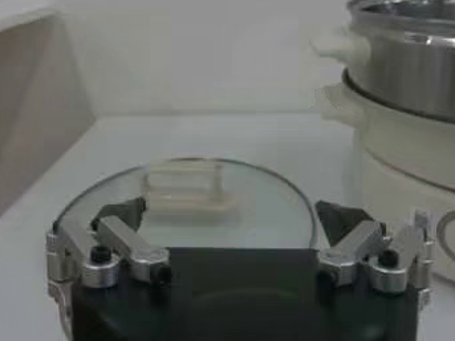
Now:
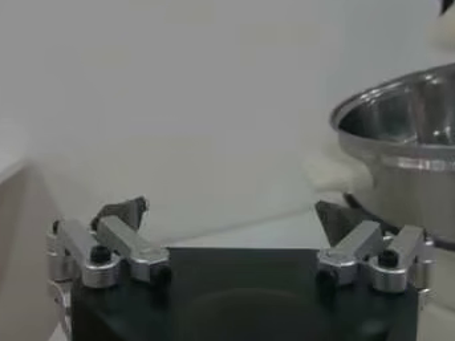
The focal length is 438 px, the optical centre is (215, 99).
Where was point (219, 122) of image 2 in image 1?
[243, 9]
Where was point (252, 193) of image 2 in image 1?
[259, 82]
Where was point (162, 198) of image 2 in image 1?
[175, 70]
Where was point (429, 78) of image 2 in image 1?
out of view
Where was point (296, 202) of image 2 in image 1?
[297, 99]
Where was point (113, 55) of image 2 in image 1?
out of view
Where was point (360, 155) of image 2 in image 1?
[366, 32]
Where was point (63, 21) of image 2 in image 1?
out of view
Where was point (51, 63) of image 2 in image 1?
out of view
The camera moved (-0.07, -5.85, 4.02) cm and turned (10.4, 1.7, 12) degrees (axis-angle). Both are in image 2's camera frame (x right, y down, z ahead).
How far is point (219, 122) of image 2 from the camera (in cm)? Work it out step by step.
In image 1: (243, 9)
Lens distortion: small
With the camera's turn undone = (243, 9) rotated by (-10.4, -1.7, -12) degrees = (219, 87)
Shift in y = 87 - 122 = -35 px
Pixels from centre = 87 - 99 = -12 px
Depth = (focal length * move down - pixels from centre * move ahead) / shift = (438 * (-5.85) - (-12) * 4.02) / (-35) = (-2562.3 - (-48.24)) / (-35) = -2514.06 / (-35) = 71.8 cm
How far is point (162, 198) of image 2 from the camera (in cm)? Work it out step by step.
In image 1: (175, 70)
Lens distortion: small
With the camera's turn undone = (175, 70) rotated by (-10.4, -1.7, -12) degrees = (165, 160)
Shift in y = 160 - 198 = -38 px
Pixels from centre = 160 - 99 = 61 px
Depth = (focal length * move down - pixels from centre * move ahead) / shift = (438 * (-5.85) - 61 * 4.02) / (-38) = (-2562.3 - 245.22) / (-38) = -2807.52 / (-38) = 73.9 cm
